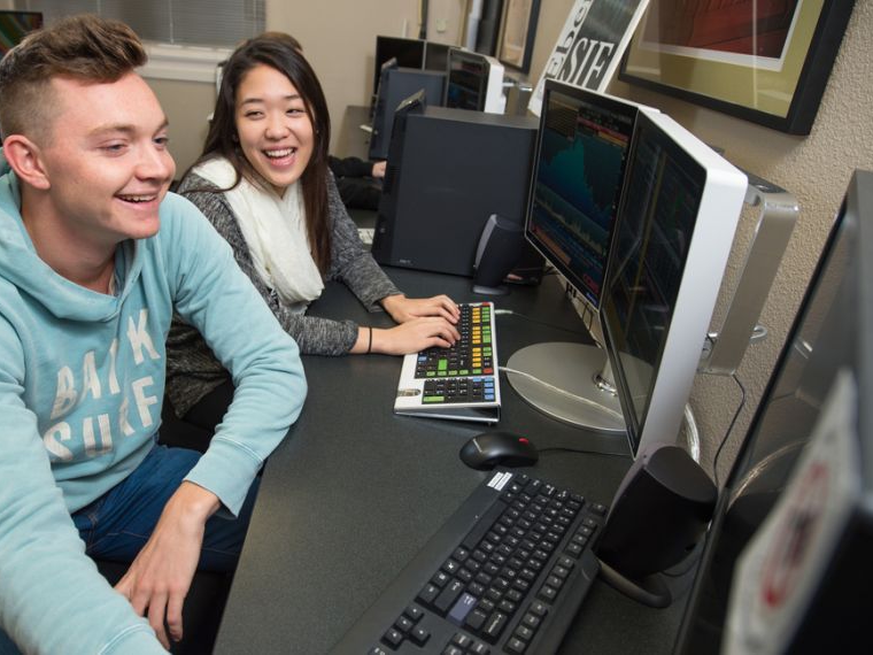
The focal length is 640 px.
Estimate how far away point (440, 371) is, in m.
1.084
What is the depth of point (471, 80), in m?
2.266
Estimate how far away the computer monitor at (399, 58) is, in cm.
358.3
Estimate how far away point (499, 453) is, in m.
0.898
